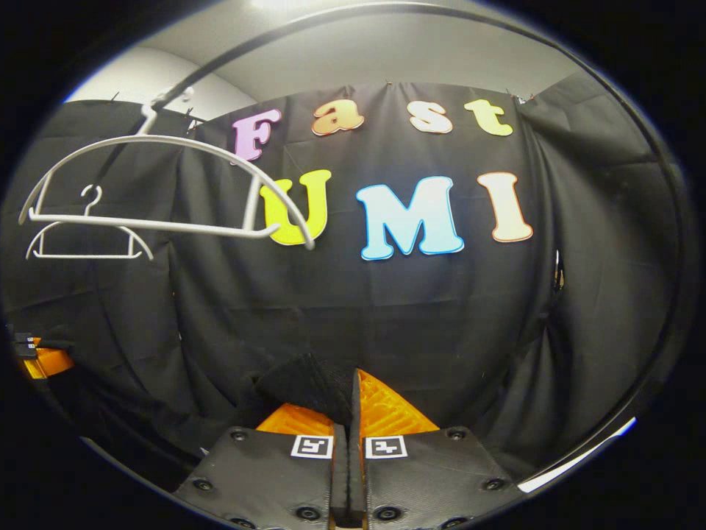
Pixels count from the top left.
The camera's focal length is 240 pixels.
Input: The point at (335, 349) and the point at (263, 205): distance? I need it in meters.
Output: About 0.667 m
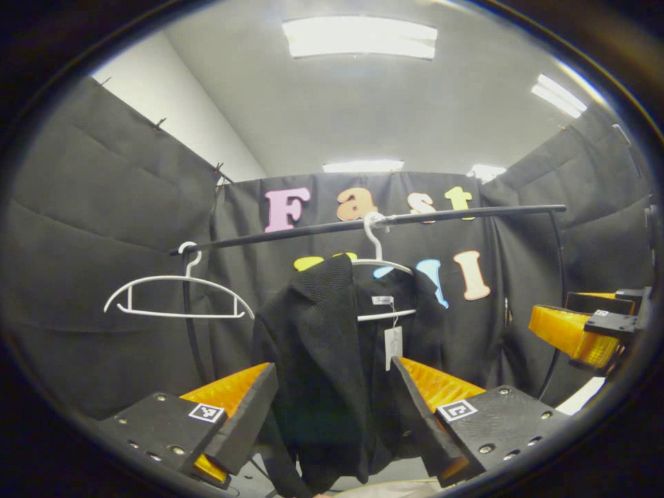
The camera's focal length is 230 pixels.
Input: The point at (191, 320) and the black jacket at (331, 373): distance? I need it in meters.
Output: About 0.446 m
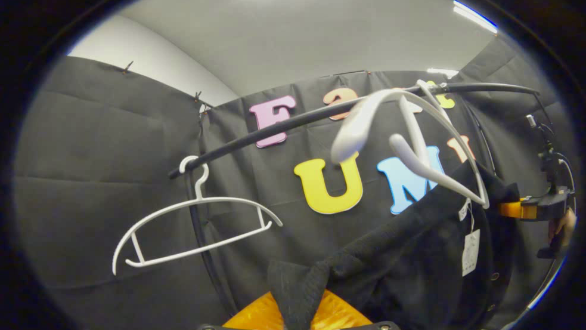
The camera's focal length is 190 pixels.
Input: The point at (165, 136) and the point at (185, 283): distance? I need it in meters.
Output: About 0.851 m
